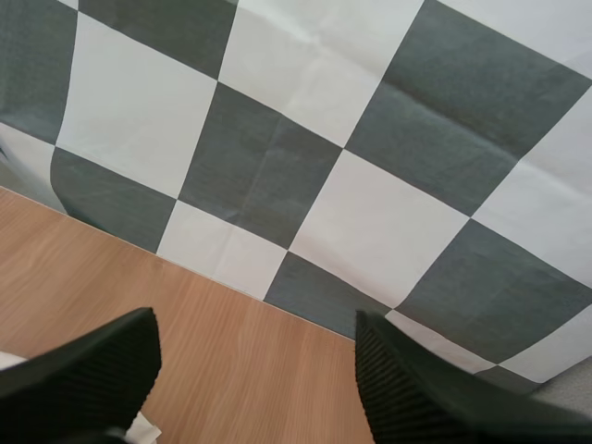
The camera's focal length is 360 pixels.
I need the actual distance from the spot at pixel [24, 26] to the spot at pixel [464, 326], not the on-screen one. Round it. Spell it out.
Sixty-one centimetres.
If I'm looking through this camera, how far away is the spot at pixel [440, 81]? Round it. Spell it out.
Thirty-three centimetres.
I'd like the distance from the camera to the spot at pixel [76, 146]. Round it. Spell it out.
Forty-three centimetres.
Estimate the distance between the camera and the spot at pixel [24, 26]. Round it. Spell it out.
Thirty-eight centimetres.
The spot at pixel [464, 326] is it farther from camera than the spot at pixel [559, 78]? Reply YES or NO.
YES.
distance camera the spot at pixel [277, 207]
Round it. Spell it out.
Forty-four centimetres.
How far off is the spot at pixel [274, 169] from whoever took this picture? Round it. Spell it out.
Forty-two centimetres.
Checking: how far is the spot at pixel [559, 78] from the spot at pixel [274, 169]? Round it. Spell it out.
Twenty-nine centimetres.
